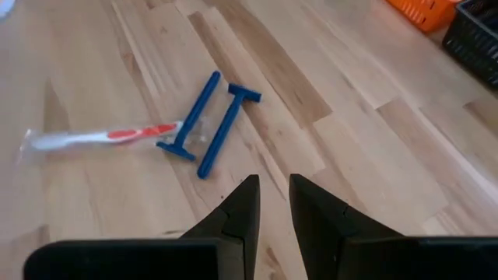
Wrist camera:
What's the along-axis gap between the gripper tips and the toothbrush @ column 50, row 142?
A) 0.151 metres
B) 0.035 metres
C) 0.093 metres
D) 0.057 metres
A
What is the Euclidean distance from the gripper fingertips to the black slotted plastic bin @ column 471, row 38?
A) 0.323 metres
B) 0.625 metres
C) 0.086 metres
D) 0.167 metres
A
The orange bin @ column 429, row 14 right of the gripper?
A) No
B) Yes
B
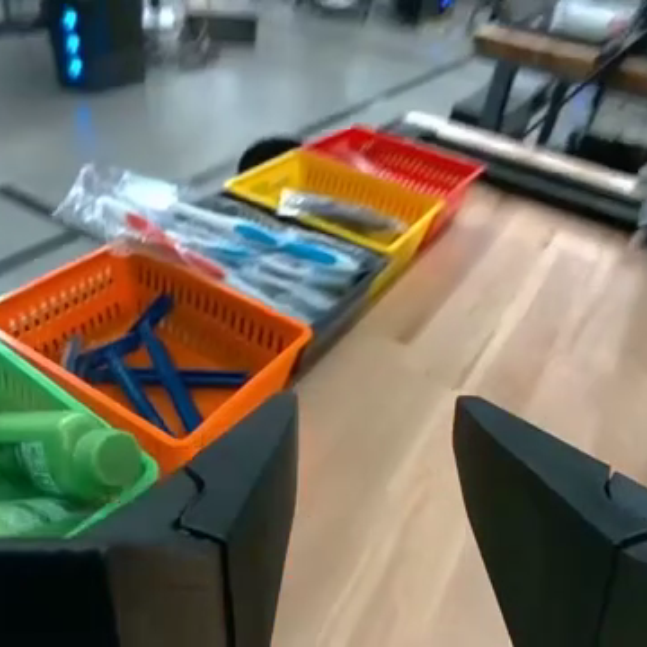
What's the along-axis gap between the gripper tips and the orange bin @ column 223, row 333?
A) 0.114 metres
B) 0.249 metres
B
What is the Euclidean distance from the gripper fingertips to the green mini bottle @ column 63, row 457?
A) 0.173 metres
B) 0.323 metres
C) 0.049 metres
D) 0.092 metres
A
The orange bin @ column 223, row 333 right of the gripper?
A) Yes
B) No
B
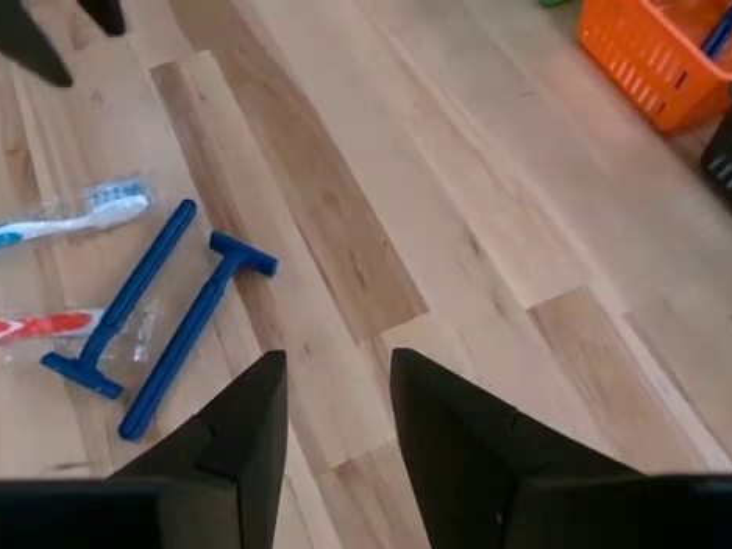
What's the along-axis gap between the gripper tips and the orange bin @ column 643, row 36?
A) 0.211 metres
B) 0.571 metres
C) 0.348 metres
A
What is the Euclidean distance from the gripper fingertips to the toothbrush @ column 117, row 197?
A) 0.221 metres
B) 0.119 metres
A
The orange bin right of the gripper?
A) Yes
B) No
A
